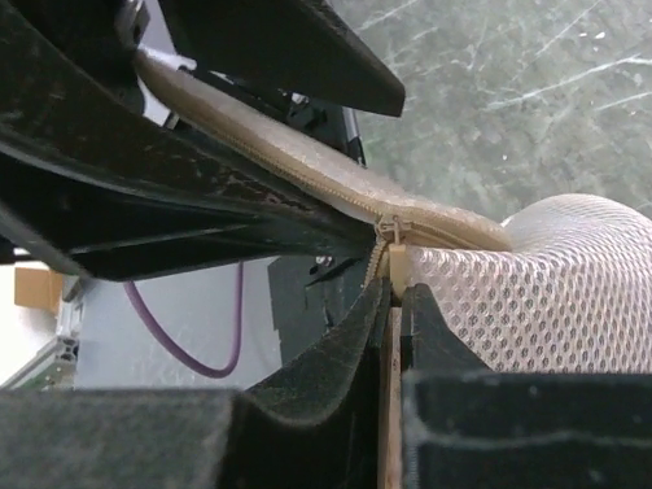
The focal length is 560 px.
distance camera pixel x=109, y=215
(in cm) 15.2 centimetres, roughly.
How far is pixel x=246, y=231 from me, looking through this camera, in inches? Looks like 6.4 inches.
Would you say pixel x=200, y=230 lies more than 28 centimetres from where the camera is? no
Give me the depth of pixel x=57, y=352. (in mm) 795 millimetres from the camera.
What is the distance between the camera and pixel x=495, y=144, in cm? I'd estimate 38.2 centimetres.
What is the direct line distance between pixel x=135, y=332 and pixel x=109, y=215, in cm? Roughly 56.6 centimetres in a straight line.
